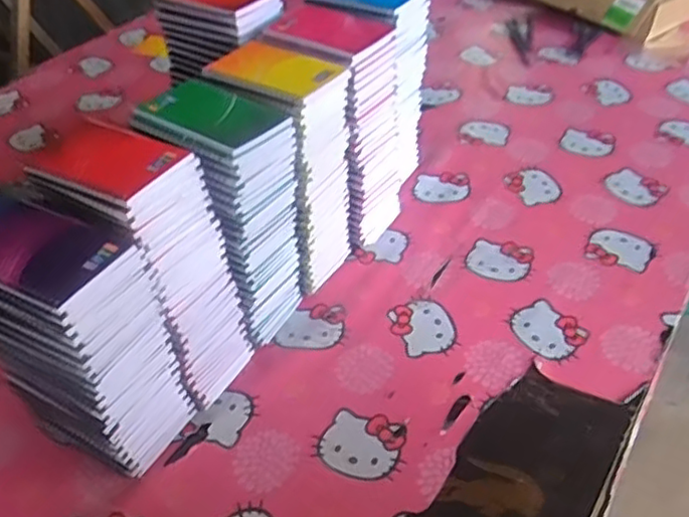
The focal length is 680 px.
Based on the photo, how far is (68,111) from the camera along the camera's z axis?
48.58 inches

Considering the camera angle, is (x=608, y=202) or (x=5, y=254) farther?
(x=608, y=202)

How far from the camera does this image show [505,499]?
626 millimetres

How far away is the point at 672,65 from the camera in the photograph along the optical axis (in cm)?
134.1

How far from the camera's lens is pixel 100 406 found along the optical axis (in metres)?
0.57

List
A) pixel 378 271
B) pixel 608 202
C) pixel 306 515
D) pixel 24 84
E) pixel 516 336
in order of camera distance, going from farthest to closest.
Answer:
1. pixel 24 84
2. pixel 608 202
3. pixel 378 271
4. pixel 516 336
5. pixel 306 515

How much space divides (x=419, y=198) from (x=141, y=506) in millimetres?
563

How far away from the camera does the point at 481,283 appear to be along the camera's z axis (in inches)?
33.62

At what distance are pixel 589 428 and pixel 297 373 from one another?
30.9 cm

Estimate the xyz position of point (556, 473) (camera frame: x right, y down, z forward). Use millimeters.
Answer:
(203, 205, 649)

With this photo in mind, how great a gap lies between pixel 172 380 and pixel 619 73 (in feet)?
3.38

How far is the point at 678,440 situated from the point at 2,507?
5.318 feet

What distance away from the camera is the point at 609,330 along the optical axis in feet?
2.54

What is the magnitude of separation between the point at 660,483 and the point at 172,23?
1485mm

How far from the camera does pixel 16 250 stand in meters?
0.55

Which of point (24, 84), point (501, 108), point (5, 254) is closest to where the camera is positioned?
point (5, 254)

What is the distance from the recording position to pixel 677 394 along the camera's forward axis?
184.9 cm

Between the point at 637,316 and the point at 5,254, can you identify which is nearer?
the point at 5,254

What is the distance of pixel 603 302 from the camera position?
0.81 meters

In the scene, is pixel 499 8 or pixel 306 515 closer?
pixel 306 515

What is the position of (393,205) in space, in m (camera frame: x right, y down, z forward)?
(0.067, -0.072, 0.926)

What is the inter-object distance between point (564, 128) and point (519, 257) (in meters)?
0.34

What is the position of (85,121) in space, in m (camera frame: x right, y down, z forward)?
(-0.460, -0.244, 1.209)
